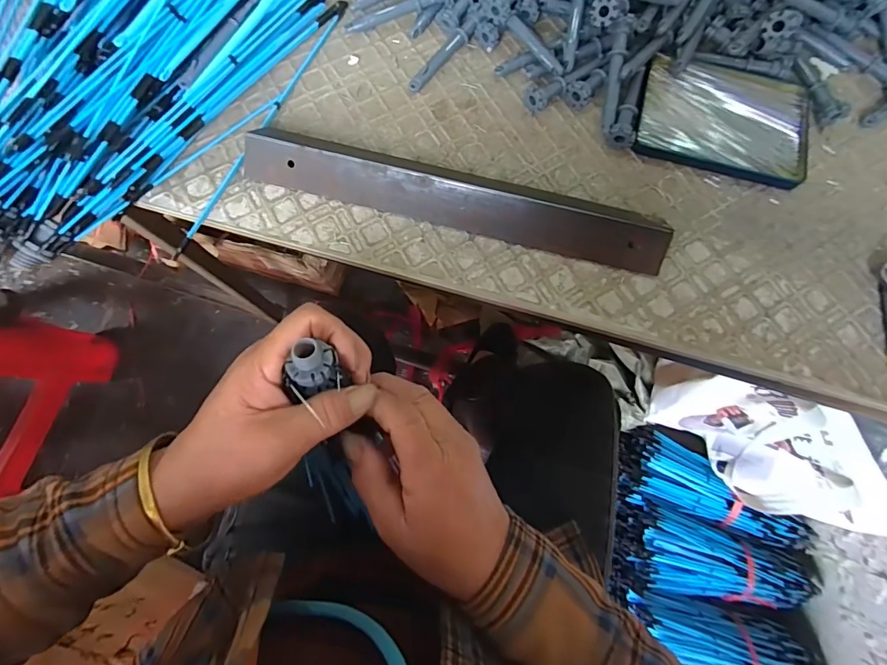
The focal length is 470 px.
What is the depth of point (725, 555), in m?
0.765
